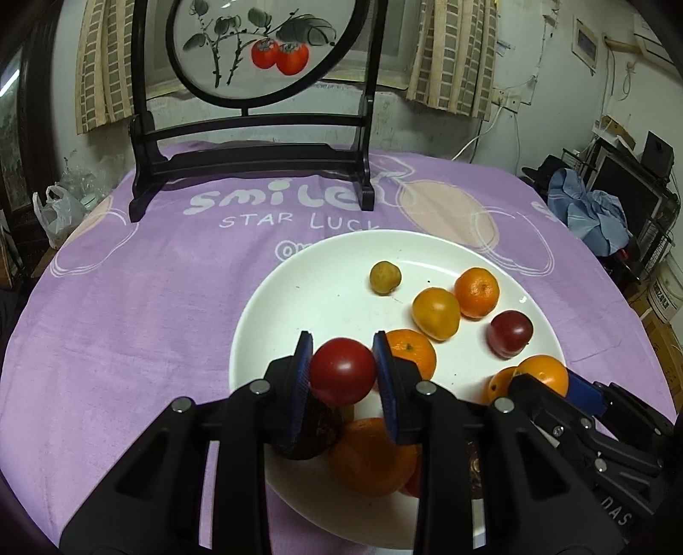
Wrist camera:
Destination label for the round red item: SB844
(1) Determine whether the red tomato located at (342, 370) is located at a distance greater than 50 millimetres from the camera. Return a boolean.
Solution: True
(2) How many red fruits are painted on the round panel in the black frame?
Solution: There are two red fruits painted on the panel.
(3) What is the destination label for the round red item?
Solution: It is SB844.
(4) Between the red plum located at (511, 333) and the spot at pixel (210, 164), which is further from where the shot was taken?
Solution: spot at pixel (210, 164)
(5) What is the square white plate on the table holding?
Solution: The plate is round; it holds fruit.
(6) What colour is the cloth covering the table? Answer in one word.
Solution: Purple
